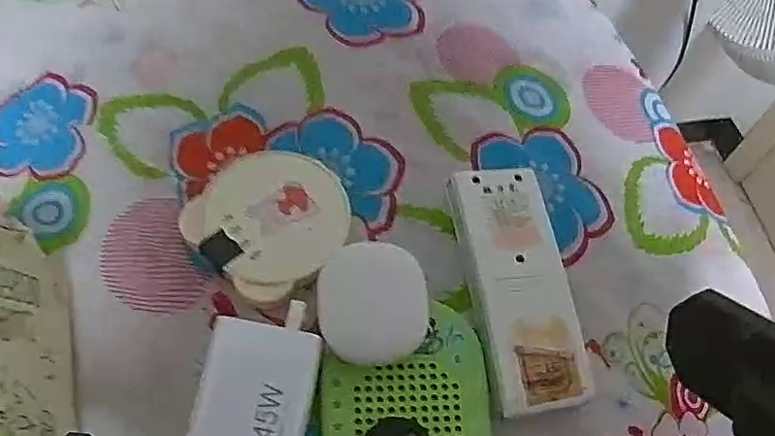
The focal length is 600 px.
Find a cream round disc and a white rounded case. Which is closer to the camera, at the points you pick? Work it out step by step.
Cream round disc: at (268, 219), depth: about 28.3 cm
White rounded case: at (374, 302), depth: about 25.1 cm
Depths: 25.1 < 28.3
Closer to the camera: white rounded case
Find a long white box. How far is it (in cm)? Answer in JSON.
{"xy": [520, 297], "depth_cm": 25.9}
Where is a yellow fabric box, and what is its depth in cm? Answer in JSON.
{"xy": [16, 297], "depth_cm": 20.1}
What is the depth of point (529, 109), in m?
0.328
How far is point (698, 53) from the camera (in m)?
0.910
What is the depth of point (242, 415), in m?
0.229
